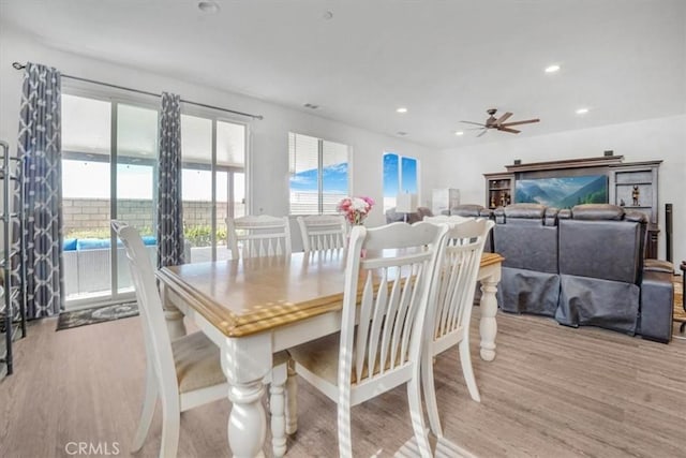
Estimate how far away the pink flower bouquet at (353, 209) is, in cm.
199.6
